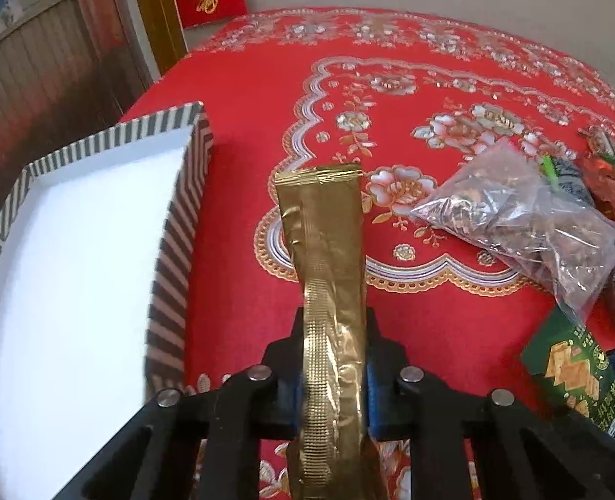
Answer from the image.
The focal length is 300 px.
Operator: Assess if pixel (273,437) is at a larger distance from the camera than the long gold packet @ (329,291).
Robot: No
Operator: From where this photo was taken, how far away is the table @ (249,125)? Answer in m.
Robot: 0.229 meters
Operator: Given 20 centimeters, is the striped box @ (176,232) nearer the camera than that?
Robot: Yes
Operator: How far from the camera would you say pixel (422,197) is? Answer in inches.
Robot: 6.8 inches
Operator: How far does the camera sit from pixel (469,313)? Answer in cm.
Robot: 13.4 centimeters
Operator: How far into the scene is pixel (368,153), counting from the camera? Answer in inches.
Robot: 7.8 inches
